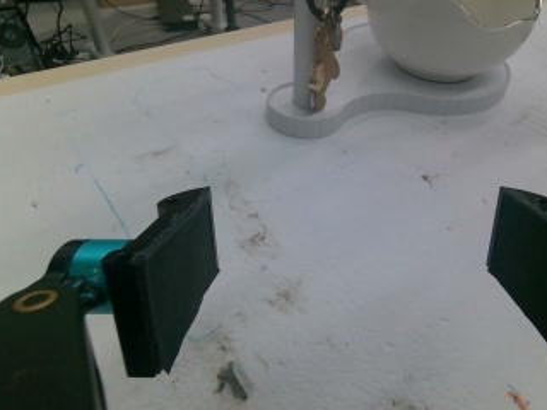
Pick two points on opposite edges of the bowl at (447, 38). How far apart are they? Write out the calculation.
Actual size ~ 11.2 cm
Opposite edges: (376, 41), (523, 41)
Apparent size = 523 - 376 = 147 px
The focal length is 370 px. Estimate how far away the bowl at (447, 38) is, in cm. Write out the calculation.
Depth = focal length * actual size / apparent size = 370 * 11.2 / 147 = 28.2 cm
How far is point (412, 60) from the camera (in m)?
0.30
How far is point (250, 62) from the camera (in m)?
0.35
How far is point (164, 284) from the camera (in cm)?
7.5
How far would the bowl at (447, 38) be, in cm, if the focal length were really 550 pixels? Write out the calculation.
Depth = focal length * actual size / apparent size = 550 * 11.2 / 147 = 41.9 cm
